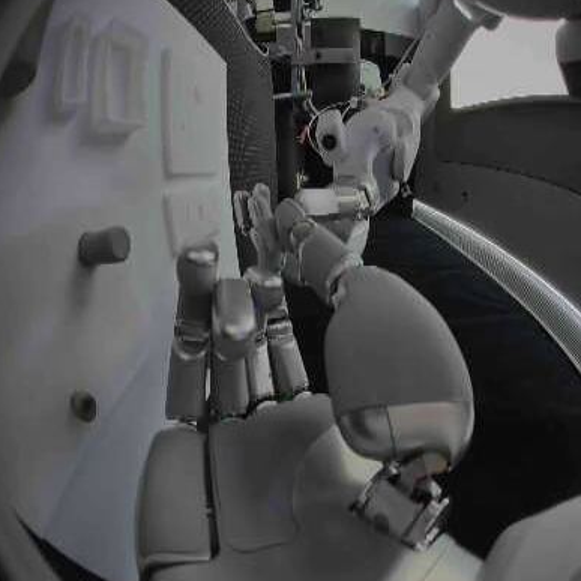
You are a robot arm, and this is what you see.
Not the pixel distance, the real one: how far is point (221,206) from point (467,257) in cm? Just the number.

221.1

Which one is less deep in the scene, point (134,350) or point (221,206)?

point (134,350)

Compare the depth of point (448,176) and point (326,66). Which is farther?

point (448,176)

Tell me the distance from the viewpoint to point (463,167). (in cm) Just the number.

135.8

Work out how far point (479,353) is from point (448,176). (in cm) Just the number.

167.3

